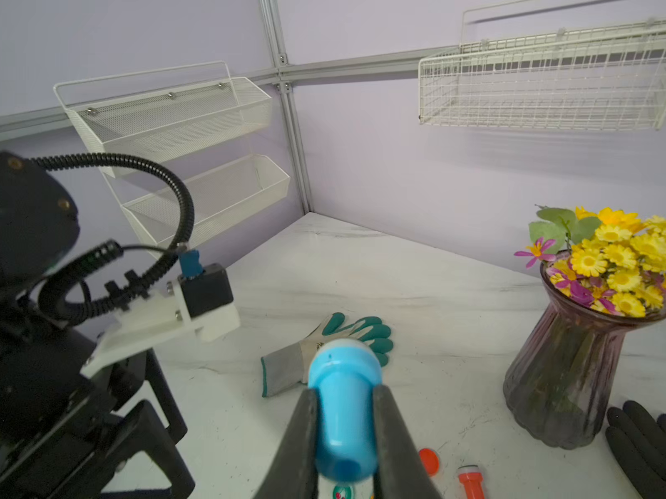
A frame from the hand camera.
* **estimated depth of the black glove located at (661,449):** 30.2 cm
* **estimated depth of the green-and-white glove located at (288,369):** 47.3 cm
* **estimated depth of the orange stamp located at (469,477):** 31.1 cm
